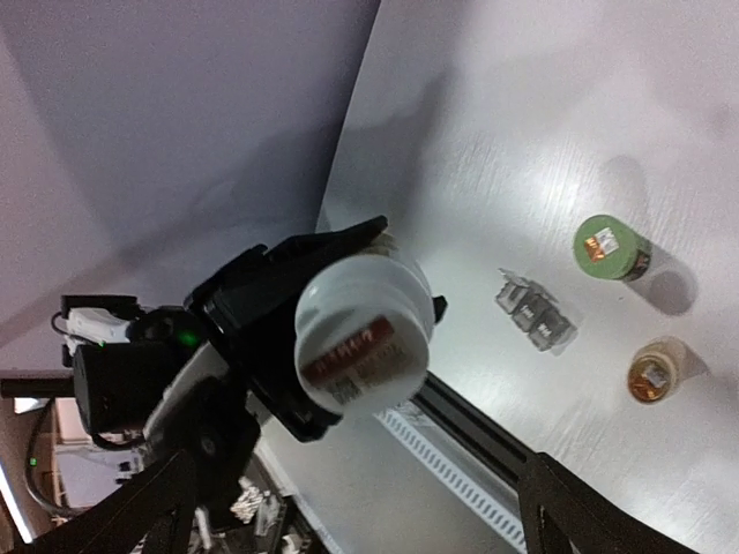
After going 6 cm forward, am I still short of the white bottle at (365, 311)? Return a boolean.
False
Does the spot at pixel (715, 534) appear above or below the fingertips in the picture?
Below
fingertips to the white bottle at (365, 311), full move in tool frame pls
Right by 0.1 cm, up by 3.2 cm and forward by 3.1 cm
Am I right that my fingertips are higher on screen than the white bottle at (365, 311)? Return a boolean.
False
